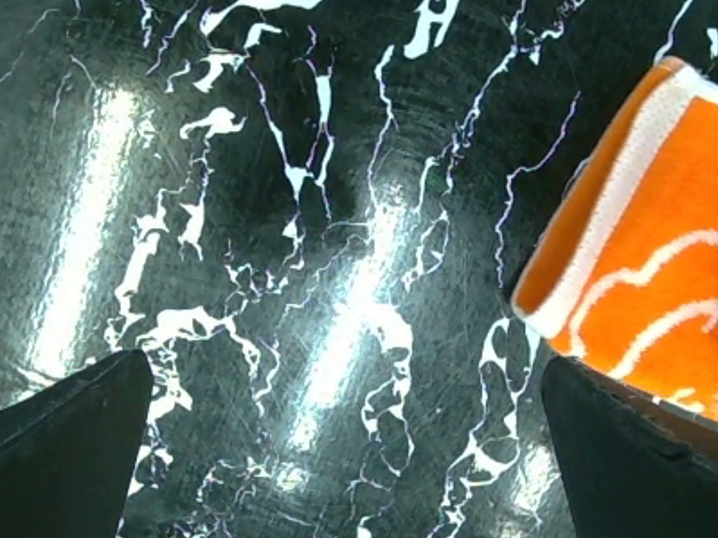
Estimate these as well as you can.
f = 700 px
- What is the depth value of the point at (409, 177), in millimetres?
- About 270 mm.
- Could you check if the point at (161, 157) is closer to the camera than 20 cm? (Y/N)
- N
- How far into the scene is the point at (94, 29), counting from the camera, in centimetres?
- 24.3 cm or so.
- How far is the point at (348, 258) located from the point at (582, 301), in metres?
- It comes to 0.093 m.
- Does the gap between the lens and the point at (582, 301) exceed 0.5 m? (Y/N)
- N
